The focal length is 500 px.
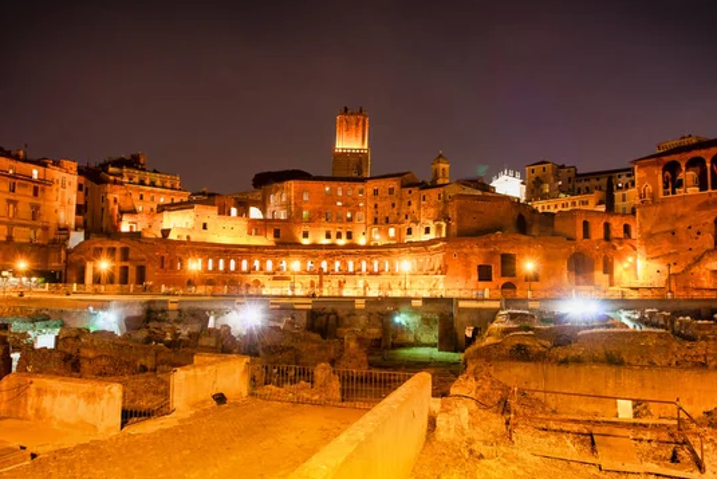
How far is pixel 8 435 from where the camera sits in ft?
34.6

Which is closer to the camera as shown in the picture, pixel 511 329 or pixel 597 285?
pixel 511 329

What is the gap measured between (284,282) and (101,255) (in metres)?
22.1

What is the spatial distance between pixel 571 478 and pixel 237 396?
7774 mm

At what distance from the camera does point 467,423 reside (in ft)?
34.0

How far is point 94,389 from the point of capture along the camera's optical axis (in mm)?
10656

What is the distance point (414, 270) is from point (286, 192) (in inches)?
1073

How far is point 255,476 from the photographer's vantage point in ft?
25.4

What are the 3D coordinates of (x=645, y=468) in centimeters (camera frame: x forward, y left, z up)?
(921, -530, -424)

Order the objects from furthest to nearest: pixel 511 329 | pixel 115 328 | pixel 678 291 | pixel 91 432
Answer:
pixel 678 291 → pixel 115 328 → pixel 511 329 → pixel 91 432

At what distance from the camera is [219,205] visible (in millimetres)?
74985

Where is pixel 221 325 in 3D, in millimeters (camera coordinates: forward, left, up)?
(35149, 9511, -5983)

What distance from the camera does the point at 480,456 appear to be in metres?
9.53

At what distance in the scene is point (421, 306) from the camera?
3952cm

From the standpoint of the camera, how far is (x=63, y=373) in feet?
64.9

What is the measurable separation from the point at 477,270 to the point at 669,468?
46.4 metres

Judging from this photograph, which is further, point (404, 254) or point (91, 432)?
point (404, 254)

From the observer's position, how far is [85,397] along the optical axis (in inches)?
420

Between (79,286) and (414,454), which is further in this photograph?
(79,286)

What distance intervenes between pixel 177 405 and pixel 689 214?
54016mm

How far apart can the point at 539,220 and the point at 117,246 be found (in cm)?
5206

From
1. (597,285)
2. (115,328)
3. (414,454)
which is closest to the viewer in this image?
(414,454)

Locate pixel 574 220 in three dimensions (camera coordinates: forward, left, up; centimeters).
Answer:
(5984, -2567, 222)
